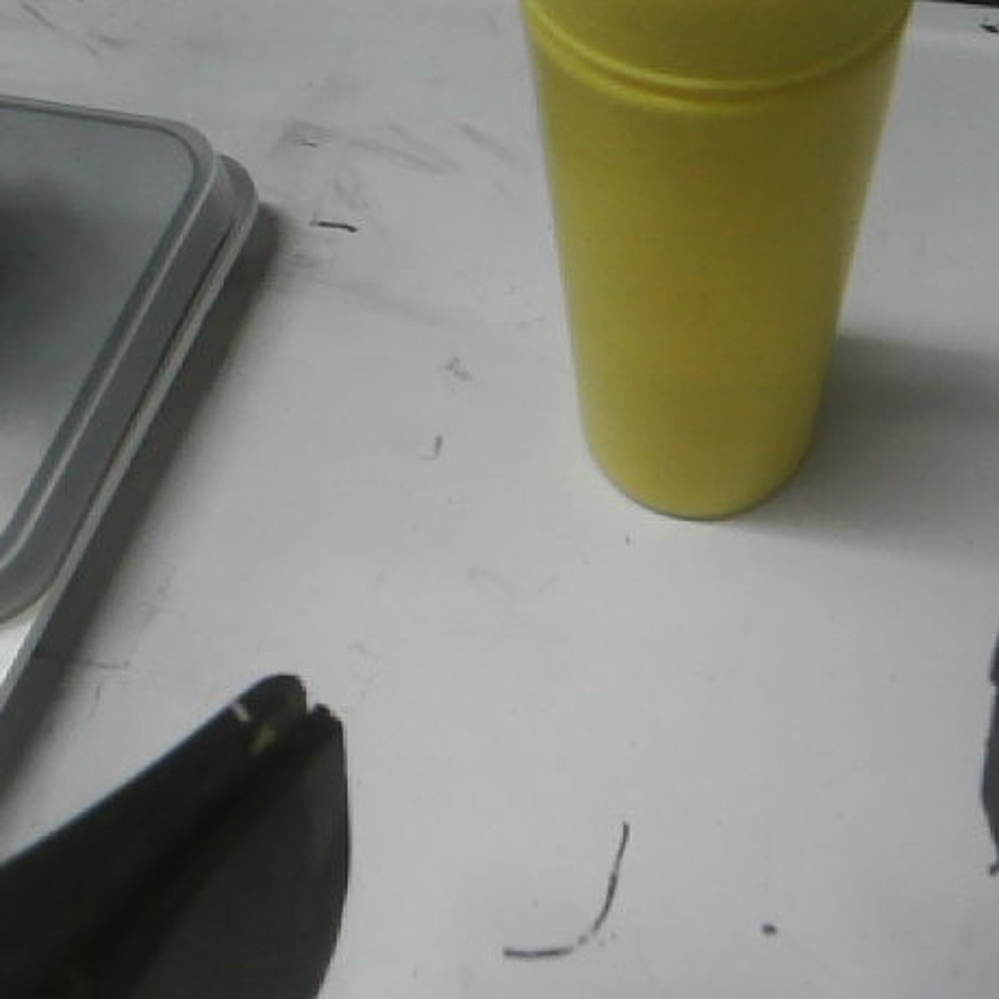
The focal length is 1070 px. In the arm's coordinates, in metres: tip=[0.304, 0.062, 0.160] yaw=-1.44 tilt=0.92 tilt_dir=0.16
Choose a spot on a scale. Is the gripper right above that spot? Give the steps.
Scale: pixel (109, 218)
Going straight down, the gripper lands at: (684, 935)
Gap right in the image ≈ -0.144 m
Gap up in the image ≈ 0.169 m
Image right, in the arm's axes = (cos(yaw), sin(yaw)) = (cos(-1.44), sin(-1.44)) = (0.130, -0.991)
Image up, in the arm's axes = (-sin(yaw), cos(yaw)) = (0.991, 0.130)
Move = gap right * image right + gap up * image up = -0.144 * (0.130, -0.991) + 0.169 * (0.991, 0.130) = (0.149, 0.165) m
Goal = tip + move = (0.304, 0.062) + (0.149, 0.165) = (0.453, 0.227) m
Length of the move = sqrt(0.149^2 + 0.165^2) = 0.222 m
Lined up (within 0.02 m)? 0.222 >= 0.02, so no
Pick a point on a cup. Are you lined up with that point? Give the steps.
Cup: pixel (713, 87)
Going straight down, the gripper lands at: (684, 935)
Gap right in the image ≈ 0.010 m
Gap up in the image ≈ 0.094 m
Image right, in the arm's axes = (cos(yaw), sin(yaw)) = (cos(-1.44), sin(-1.44)) = (0.130, -0.991)
Image up, in the arm's axes = (-sin(yaw), cos(yaw)) = (0.991, 0.130)
Move = gap right * image right + gap up * image up = 0.010 * (0.130, -0.991) + 0.094 * (0.991, 0.130) = (0.094, 0.002) m
Goal = tip + move = (0.304, 0.062) + (0.094, 0.002) = (0.398, 0.064) m
Length of the move = sqrt(0.094^2 + 0.002^2) = 0.094 m
Lined up (within 0.02 m)? 0.094 >= 0.02, so no
